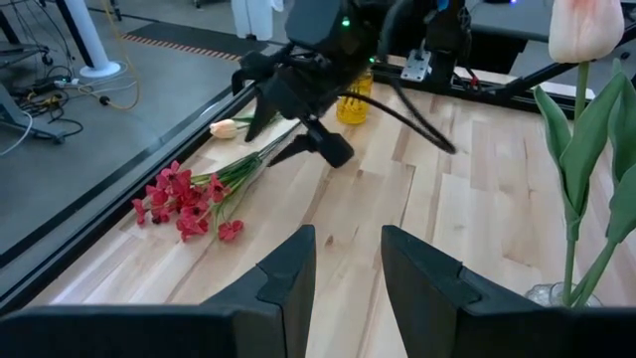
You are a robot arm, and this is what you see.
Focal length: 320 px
Does reaching the flower stem at (583,66) mean moving the hand left or right? -> right
find the forward offset of the flower stem at (583,66) from the fingertips along the gripper's axis -> ~11 centimetres
